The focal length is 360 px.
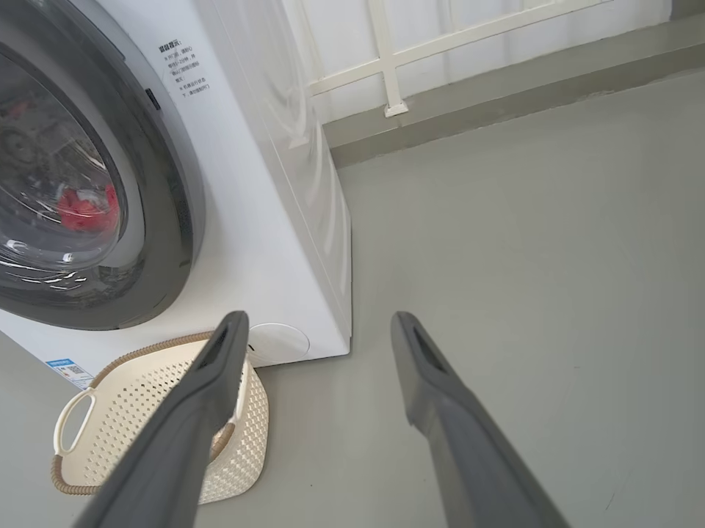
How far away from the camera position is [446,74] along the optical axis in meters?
1.25

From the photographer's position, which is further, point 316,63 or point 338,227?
point 316,63

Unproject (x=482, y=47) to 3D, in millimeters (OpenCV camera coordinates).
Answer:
(418, -705, 1207)

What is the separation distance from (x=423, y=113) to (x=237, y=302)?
2.949 feet

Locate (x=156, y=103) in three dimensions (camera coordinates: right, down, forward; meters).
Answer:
(-0.189, -0.156, 0.325)

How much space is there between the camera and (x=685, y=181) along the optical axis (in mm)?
717

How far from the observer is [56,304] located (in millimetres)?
465

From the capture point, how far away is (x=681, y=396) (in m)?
0.46

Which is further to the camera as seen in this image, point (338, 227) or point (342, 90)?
point (342, 90)

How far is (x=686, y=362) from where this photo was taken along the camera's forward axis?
484 mm

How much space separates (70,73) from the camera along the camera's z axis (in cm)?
28.3

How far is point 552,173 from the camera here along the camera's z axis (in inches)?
33.59

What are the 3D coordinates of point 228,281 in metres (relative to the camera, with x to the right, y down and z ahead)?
(-0.176, 0.026, 0.497)

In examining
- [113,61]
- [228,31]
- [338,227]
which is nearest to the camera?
[113,61]

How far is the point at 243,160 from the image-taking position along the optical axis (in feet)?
1.24

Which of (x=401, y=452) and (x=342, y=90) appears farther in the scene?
(x=342, y=90)

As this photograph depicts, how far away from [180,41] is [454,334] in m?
0.54

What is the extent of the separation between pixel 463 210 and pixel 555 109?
1.619 feet

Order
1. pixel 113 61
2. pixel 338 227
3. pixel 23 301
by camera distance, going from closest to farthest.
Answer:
pixel 113 61
pixel 23 301
pixel 338 227

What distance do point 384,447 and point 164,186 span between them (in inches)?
17.05

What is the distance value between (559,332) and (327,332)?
0.34 metres

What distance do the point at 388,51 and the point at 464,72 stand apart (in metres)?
0.32

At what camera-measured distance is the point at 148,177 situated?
0.34m
